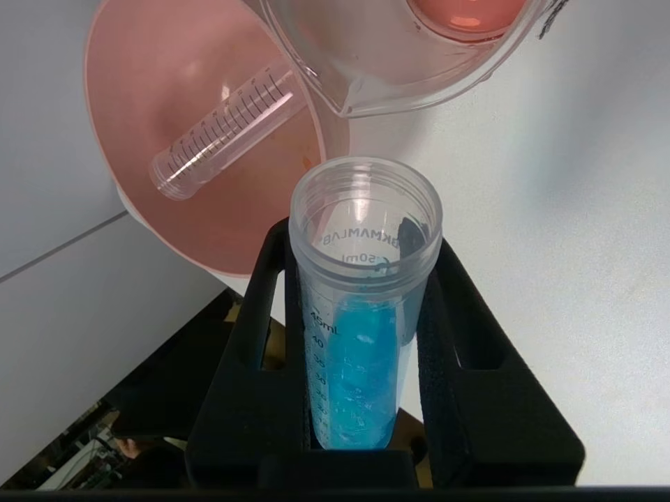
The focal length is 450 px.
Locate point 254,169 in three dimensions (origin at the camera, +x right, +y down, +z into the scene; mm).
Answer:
(-52, -52, 286)

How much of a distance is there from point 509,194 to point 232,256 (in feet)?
0.508

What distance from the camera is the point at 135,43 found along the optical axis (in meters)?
0.228

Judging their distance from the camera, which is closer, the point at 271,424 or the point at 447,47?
the point at 271,424

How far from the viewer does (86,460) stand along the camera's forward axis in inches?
81.25

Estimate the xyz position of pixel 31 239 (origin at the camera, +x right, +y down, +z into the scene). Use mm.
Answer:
(-238, -9, 341)

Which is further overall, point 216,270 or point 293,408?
point 216,270

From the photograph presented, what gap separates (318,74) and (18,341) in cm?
40.6

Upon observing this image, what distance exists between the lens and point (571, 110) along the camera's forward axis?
203 mm

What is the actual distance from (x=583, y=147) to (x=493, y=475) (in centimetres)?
18.8

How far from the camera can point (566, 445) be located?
0.217ft

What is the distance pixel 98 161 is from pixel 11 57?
0.114m

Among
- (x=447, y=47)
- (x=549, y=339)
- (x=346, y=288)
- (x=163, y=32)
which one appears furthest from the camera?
(x=549, y=339)

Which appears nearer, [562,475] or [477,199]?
[562,475]

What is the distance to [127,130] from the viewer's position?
0.844ft

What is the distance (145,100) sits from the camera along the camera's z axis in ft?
0.841

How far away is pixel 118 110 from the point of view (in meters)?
0.250

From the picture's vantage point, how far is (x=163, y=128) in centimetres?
27.0

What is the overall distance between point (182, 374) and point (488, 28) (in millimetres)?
913

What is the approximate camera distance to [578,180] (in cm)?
21.7

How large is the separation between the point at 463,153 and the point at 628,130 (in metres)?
0.071

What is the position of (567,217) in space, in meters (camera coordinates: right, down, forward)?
(0.116, -0.017, 0.228)

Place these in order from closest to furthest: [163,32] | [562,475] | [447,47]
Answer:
[562,475] → [447,47] → [163,32]
